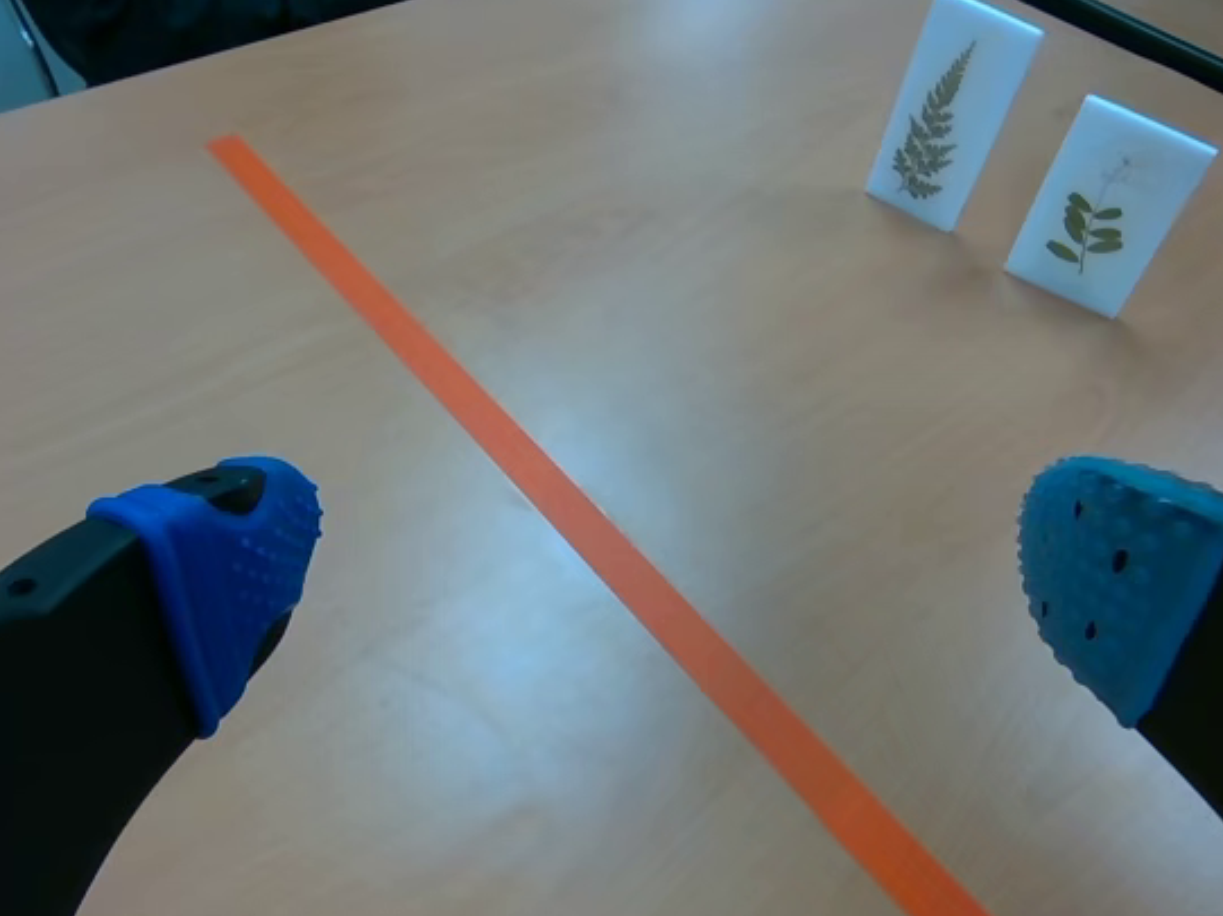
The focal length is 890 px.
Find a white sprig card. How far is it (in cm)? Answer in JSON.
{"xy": [1108, 204], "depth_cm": 42.7}
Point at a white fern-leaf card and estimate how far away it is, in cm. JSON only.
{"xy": [952, 109], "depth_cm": 45.5}
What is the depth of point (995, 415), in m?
0.41
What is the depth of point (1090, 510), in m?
0.10
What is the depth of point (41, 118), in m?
0.51
